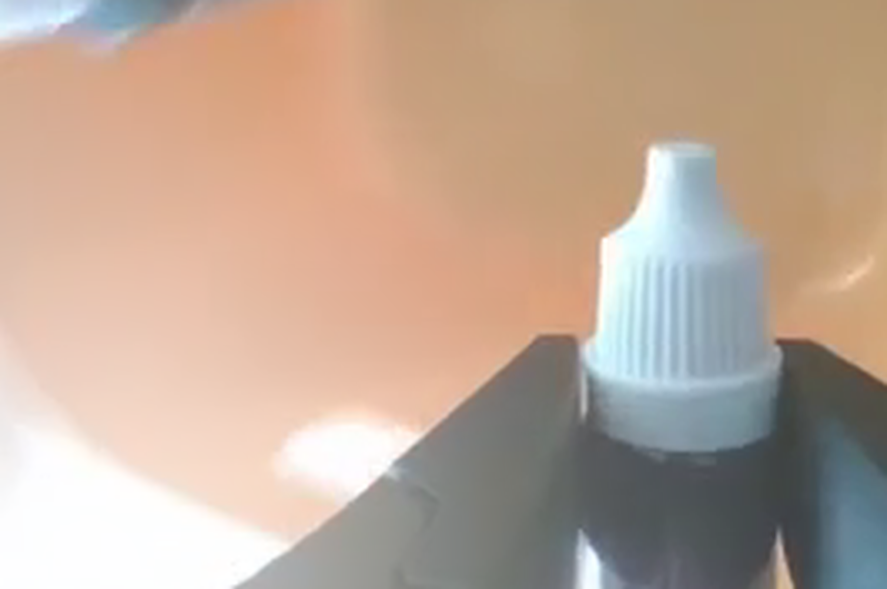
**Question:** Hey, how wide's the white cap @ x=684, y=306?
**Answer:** 0.014 m

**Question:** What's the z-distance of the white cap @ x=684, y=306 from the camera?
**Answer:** 0.089 m

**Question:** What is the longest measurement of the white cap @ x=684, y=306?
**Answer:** 0.026 m

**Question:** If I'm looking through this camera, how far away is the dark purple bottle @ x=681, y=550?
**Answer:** 0.093 m

